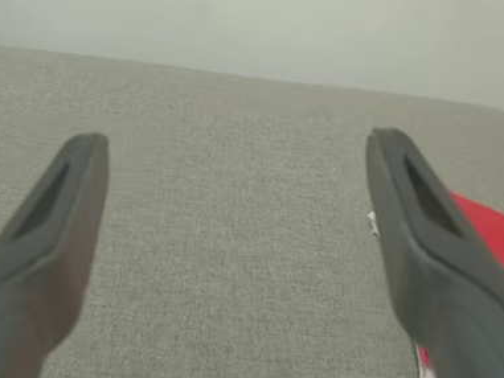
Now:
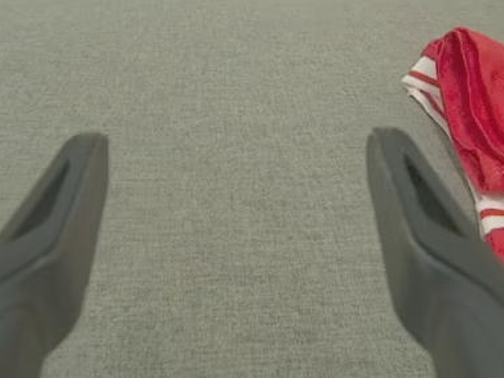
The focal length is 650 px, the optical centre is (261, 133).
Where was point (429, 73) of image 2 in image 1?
hidden
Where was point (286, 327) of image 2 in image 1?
out of view
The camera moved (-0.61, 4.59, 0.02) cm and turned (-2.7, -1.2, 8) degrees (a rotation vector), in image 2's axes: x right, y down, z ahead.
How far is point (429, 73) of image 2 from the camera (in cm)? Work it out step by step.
In image 1: hidden, so can't triangulate
Depth by eye ≈ 34.2 cm
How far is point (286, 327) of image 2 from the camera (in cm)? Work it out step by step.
In image 1: out of view, so can't triangulate
Depth by eye ≈ 22.2 cm
